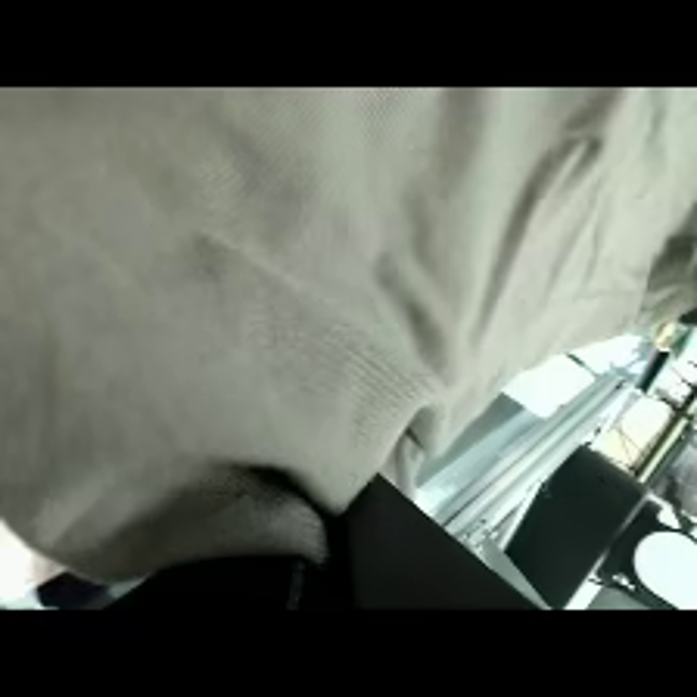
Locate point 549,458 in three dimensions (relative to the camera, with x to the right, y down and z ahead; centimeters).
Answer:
(18.8, 8.3, 62.7)

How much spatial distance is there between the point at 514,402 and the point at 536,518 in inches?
7.85

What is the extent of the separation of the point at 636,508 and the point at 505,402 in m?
0.225

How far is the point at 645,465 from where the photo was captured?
9.276 ft

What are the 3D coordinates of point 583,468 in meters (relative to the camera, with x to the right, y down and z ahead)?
(0.224, 0.093, 0.646)

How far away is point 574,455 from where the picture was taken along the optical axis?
65.5cm

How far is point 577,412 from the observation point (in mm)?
690

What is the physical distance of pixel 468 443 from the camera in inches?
17.55

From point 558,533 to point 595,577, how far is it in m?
0.048

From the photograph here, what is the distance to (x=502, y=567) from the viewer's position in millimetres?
514

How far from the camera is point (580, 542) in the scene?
630 millimetres

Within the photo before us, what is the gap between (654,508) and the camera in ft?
2.047

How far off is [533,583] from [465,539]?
188mm

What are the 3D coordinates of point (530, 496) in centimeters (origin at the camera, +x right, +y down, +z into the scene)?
(17.1, 11.3, 62.1)

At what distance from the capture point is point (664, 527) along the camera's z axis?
0.605 metres

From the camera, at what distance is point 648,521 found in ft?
2.028

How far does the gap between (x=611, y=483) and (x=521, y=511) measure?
8.1 centimetres

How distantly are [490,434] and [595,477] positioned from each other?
21.7cm
